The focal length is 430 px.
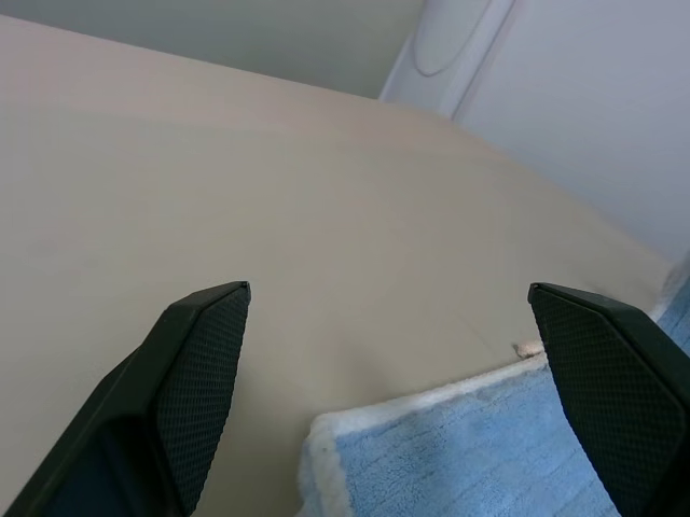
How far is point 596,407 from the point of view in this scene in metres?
0.076

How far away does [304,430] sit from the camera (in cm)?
15.8

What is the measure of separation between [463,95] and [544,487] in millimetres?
895

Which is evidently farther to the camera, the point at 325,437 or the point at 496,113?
the point at 496,113

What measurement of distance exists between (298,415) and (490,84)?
2.901 feet

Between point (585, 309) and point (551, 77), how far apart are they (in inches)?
34.26

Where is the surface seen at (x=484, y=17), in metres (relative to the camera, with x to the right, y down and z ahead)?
(0.282, -0.491, 0.849)

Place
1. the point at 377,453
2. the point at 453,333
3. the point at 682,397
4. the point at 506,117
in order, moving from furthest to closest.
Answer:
the point at 506,117
the point at 453,333
the point at 377,453
the point at 682,397

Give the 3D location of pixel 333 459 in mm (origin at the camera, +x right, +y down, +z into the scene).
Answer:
(-4, 70, 147)

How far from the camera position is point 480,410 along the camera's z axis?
19.0 centimetres

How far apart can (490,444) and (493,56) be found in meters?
0.880

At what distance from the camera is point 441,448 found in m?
0.167

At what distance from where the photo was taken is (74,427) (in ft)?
0.186

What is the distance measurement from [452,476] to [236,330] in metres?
0.111

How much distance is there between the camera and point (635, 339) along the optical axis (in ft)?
0.223

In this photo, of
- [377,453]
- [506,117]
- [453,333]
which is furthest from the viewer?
[506,117]

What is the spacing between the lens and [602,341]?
0.074m

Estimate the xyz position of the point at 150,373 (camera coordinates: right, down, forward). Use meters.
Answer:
(-0.029, 0.017, 0.062)

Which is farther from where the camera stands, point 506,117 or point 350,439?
point 506,117

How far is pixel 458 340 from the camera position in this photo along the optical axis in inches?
9.41

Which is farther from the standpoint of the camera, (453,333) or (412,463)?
(453,333)

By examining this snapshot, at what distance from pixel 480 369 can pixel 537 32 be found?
81.7cm

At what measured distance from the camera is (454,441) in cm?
17.2
